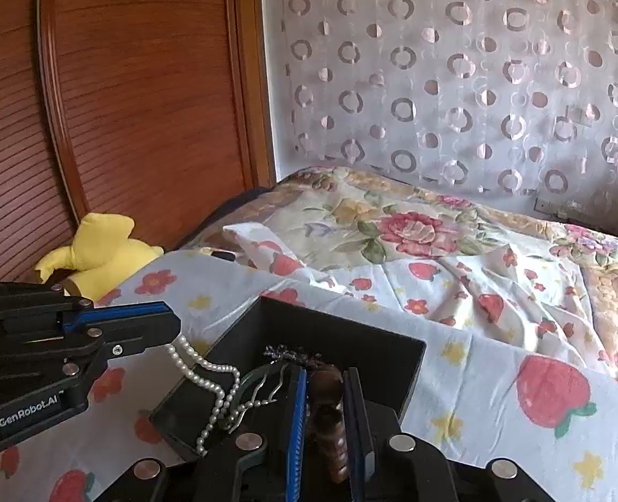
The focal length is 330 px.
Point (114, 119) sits 29.0 inches from the camera.
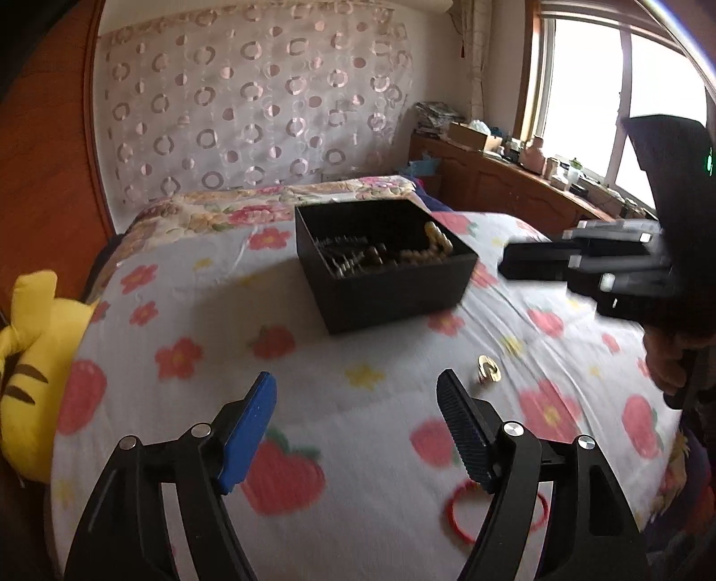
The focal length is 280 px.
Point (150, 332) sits 7.5 inches from the camera.
